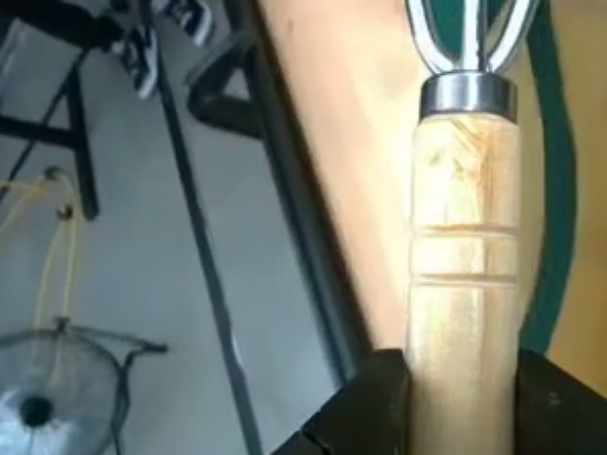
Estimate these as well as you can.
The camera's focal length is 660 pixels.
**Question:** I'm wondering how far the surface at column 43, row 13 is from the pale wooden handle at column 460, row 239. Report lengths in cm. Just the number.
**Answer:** 258.9

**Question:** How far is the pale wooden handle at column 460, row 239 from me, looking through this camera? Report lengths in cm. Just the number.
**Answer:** 9.8

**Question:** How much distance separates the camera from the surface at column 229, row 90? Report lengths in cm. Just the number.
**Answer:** 49.0

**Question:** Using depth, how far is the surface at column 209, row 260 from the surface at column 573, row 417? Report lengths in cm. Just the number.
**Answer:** 207.8

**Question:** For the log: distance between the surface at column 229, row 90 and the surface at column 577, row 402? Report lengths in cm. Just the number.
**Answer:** 43.7

